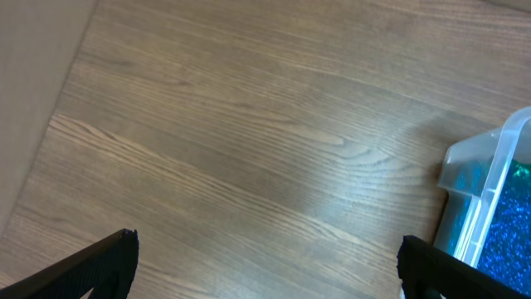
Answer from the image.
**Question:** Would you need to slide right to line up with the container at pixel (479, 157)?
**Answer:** Yep.

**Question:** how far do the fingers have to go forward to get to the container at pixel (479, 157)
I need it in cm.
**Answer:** Estimated 18.5cm.

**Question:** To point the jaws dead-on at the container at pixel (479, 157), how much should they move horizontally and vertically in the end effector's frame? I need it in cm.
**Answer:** Move the gripper 23.0cm to the right and 6.1cm down.

